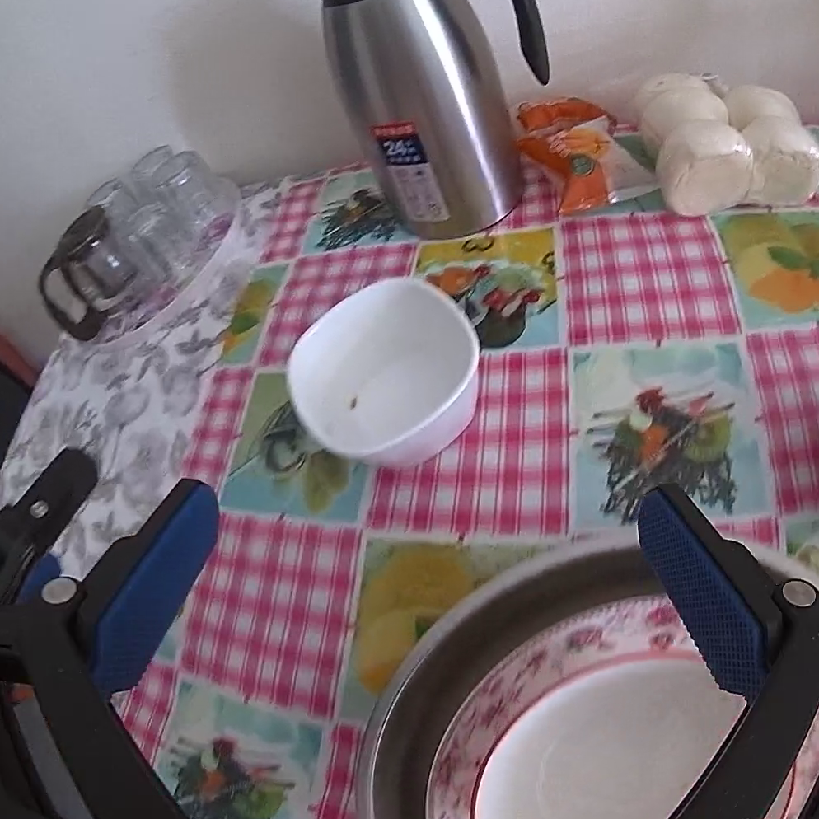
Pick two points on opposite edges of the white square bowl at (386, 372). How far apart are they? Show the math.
Actual size ≈ 11.2 cm
Edges: (312, 440), (465, 315)
Apparent size = √((465 − 312)² + (440 − 315)²) = 198 px
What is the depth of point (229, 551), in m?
0.310
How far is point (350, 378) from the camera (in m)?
0.345
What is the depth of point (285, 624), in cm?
27.0
